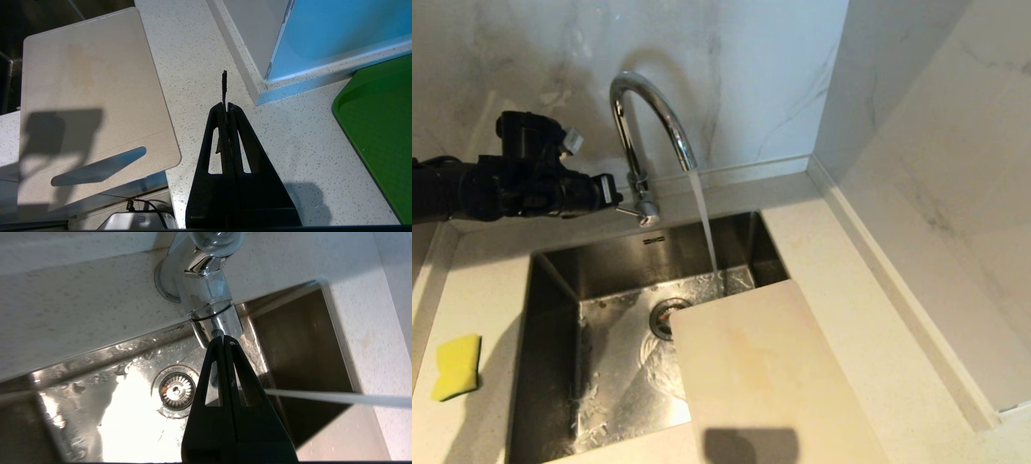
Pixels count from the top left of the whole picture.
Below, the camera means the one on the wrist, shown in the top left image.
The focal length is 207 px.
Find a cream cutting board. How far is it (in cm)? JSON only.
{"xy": [90, 96], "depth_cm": 39.1}
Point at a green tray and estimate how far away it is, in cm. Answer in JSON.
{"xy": [380, 122], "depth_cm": 33.6}
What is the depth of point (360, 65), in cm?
34.4
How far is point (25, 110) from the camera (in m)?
0.386
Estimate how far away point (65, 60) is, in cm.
43.0
